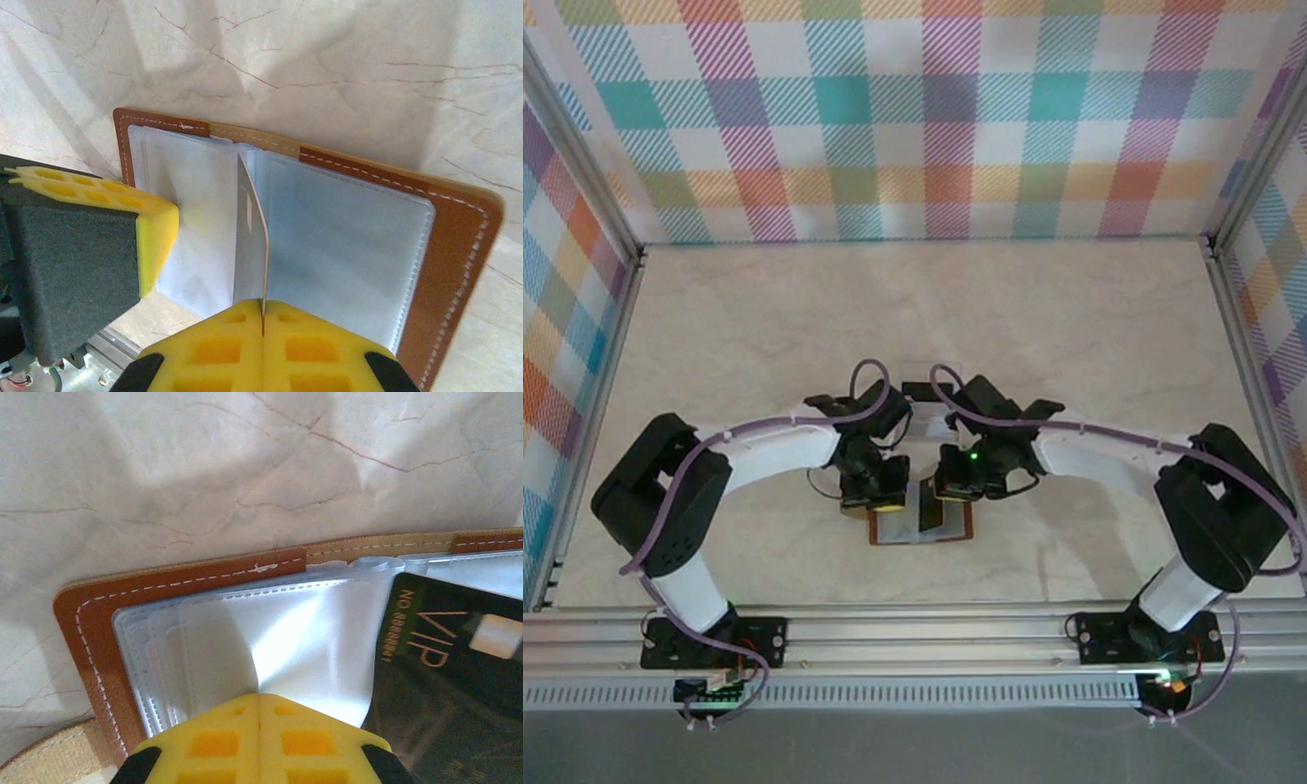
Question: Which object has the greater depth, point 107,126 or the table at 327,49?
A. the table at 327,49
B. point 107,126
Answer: B. point 107,126

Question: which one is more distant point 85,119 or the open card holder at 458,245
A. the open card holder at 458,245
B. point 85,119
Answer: B. point 85,119

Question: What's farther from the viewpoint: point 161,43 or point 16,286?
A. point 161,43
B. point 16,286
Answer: A. point 161,43

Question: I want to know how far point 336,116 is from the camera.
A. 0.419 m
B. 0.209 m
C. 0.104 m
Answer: C. 0.104 m

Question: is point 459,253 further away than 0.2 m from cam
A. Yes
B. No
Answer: B. No

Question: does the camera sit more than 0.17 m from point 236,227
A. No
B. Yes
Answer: A. No

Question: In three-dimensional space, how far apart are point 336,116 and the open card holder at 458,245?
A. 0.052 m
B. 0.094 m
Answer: A. 0.052 m

